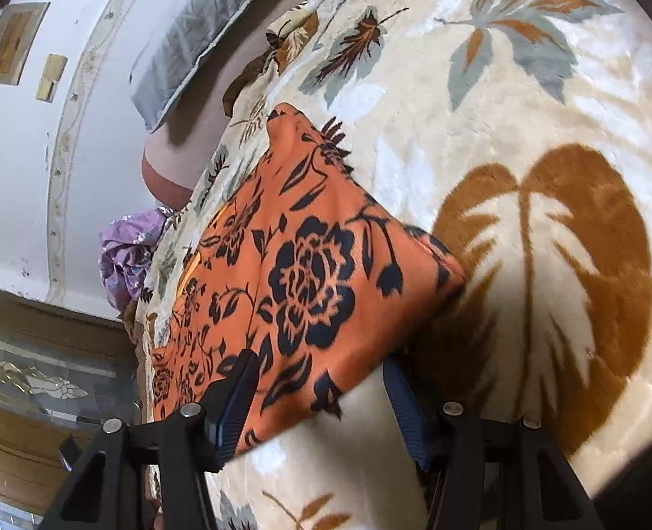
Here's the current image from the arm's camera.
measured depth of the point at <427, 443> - 6cm.
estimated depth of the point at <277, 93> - 32cm.
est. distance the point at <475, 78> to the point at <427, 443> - 17cm.
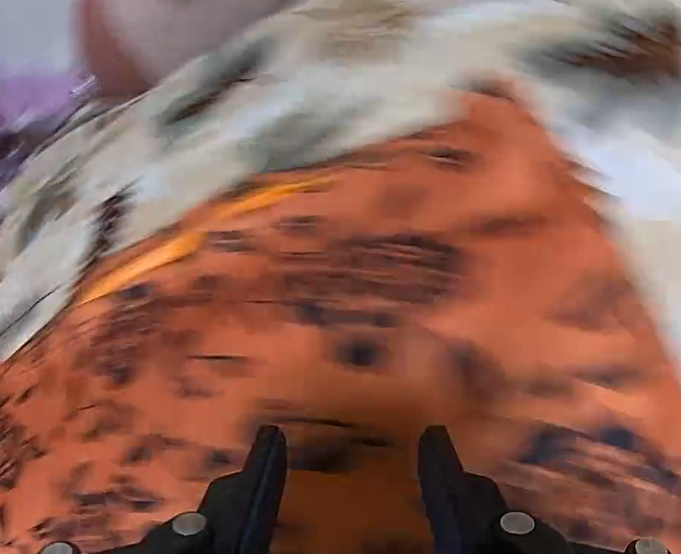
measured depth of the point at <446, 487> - 8cm.
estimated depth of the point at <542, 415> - 13cm.
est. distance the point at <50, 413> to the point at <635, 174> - 39cm.
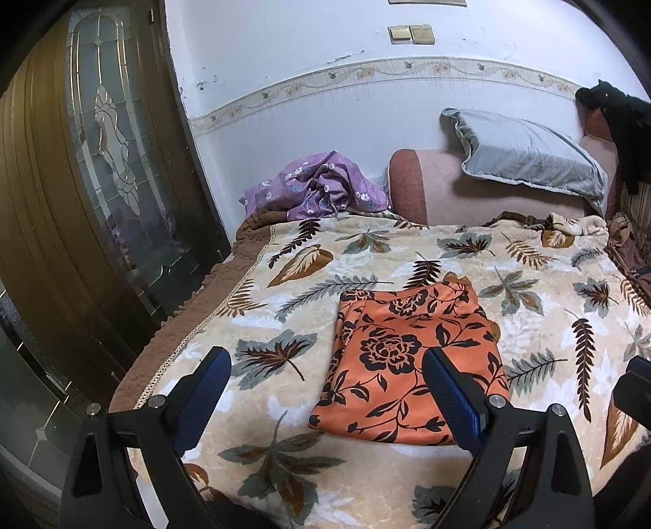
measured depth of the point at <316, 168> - 69cm.
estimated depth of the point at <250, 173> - 107cm.
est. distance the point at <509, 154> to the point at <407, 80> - 49cm.
